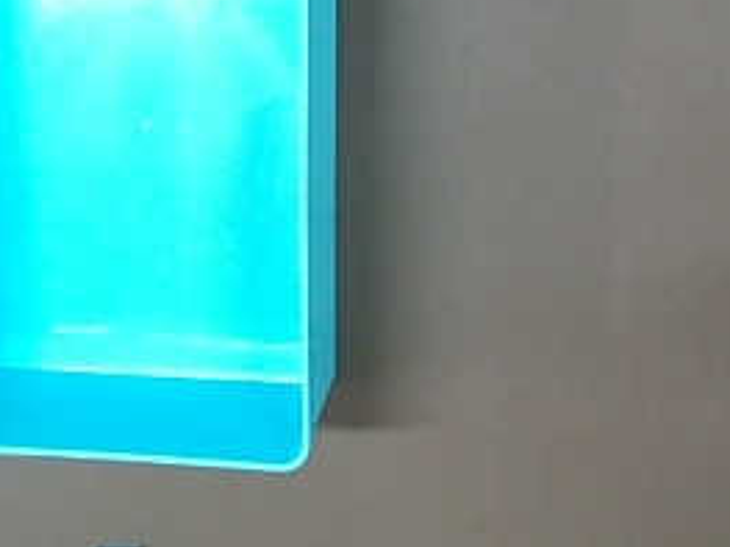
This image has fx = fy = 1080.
Camera-to-point at (273, 456) range?
A. 37 inches
B. 23 inches
Answer: B
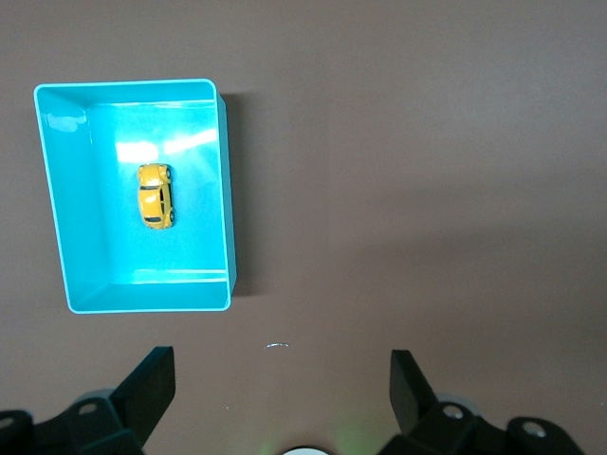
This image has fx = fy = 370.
Camera-to-car at (156, 196) range?
A. 22 inches
B. 92 inches
C. 188 inches
D. 45 inches
Answer: A
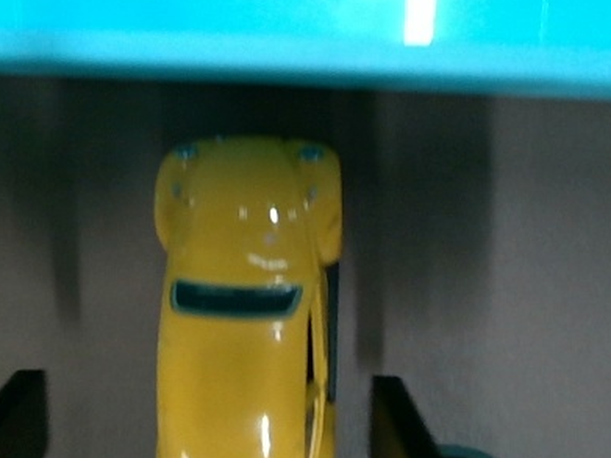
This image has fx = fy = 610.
Camera-to-car at (246, 336) range?
A. 6 inches
B. 3 inches
Answer: A
